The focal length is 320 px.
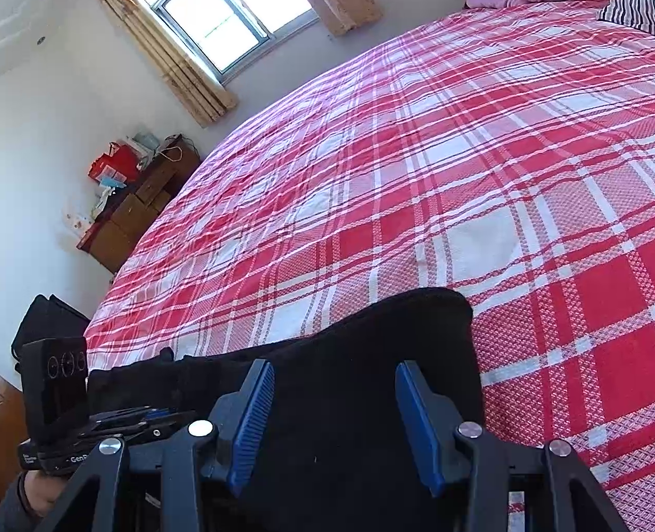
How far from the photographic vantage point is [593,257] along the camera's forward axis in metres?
0.117

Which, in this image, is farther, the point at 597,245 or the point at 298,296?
the point at 298,296

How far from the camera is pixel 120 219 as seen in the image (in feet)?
5.979

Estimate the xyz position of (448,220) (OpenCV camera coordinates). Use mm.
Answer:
(83, -32, 208)

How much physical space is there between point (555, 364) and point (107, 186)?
2.818 meters

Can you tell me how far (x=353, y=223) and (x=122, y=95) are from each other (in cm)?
312.9

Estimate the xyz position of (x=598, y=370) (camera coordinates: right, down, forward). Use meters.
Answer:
(0.106, 0.039, 0.085)

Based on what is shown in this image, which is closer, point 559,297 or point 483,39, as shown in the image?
point 559,297

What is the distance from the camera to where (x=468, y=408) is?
0.376ft

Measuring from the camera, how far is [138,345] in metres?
0.437

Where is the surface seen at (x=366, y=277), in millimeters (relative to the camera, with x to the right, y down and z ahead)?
(28, 9, 233)

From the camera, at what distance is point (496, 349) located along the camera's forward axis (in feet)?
0.430

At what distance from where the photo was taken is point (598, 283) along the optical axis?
0.353 ft

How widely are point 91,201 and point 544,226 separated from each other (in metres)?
2.906

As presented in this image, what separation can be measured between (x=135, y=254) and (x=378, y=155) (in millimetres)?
788

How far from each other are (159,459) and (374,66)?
39.53 inches

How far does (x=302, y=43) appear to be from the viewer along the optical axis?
189.0 cm

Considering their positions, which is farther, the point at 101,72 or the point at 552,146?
the point at 101,72

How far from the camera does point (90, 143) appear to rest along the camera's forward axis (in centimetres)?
216.2

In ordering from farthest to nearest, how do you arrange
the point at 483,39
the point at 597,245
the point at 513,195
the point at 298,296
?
1. the point at 483,39
2. the point at 298,296
3. the point at 513,195
4. the point at 597,245

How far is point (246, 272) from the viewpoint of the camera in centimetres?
36.9

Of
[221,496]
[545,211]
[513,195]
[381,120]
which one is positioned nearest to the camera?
[221,496]

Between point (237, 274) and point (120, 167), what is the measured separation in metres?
2.601
